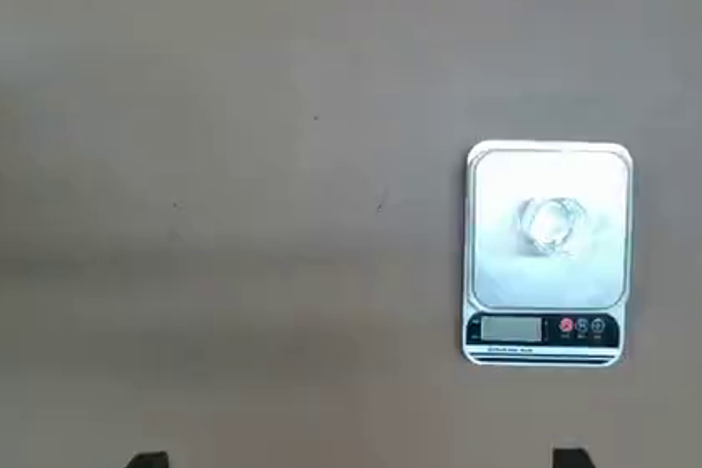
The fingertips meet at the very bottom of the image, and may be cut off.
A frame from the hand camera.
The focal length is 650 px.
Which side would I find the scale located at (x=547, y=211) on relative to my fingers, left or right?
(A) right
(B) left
A
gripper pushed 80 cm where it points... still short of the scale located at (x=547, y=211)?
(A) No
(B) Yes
A
